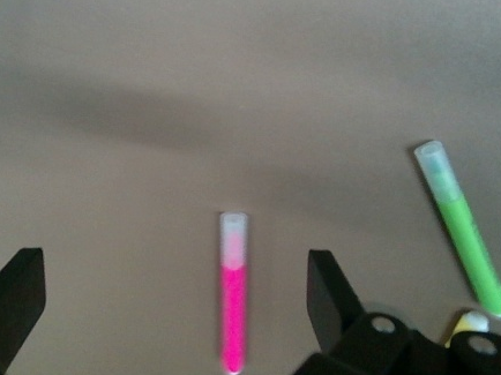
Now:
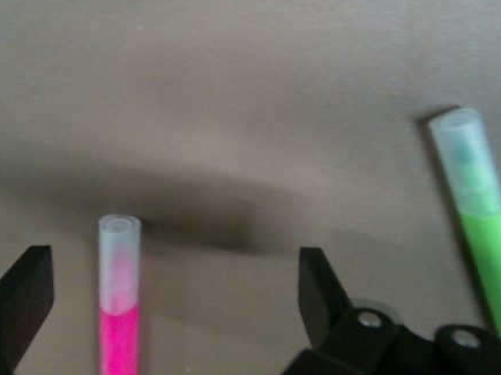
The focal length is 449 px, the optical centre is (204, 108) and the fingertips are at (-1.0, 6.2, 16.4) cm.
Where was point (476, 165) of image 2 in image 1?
[443, 174]
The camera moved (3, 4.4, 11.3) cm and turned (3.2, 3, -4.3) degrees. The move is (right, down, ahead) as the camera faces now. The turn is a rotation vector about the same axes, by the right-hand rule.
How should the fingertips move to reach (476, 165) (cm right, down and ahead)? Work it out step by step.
Match in image 1: (443, 174)
Lens distortion: small
Without the rotation = (443, 174) rotated by (-3.2, -3, 4.3) degrees = (410, 214)
Parallax in x = 410 - 476 = -66 px
Pixels from centre = 410 - 204 = 206 px
Depth = (focal length * move right - pixels from centre * move ahead) / parallax = (449 * 3 - 206 * 11.3) / (-66) = (1347 - 2327.8) / (-66) = -980.8 / (-66) = 14.9 cm
Right of the camera = (x - centre x) * depth / focal length = (476 - 204) * 14.9 / 449 = 9.0 cm
Down from the camera = (y - centre y) * depth / focal length = (165 - 108) * 14.9 / 449 = 1.9 cm
From the fingertips = (right, down, depth) - fingertips = (9.0, 1.9, 14.9) - (-1.0, 6.2, 16.4) = (10.0, -4.3, -1.5) cm
Between the fingers? no
